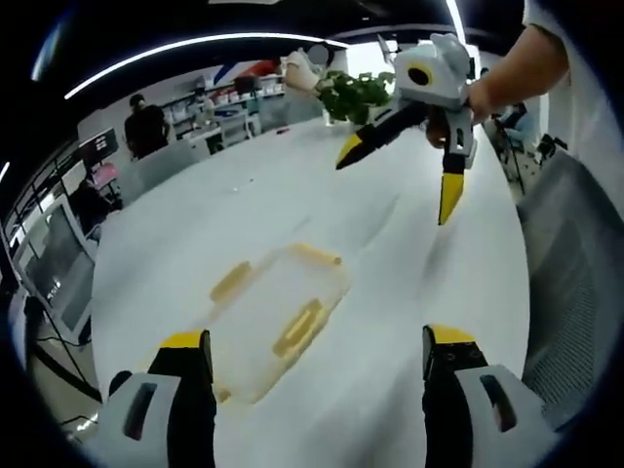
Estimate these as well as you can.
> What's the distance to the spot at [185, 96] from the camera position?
approximately 305.8 cm
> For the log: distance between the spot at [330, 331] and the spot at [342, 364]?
approximately 3.5 cm
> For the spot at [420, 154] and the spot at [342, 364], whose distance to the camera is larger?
the spot at [420, 154]
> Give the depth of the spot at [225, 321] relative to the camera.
approximately 19.7 cm
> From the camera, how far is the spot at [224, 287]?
approximately 20.1 cm
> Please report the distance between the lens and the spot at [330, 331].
approximately 17.8 cm
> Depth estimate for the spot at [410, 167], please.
approximately 44.6 cm
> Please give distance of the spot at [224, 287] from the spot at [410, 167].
approximately 46.3 cm
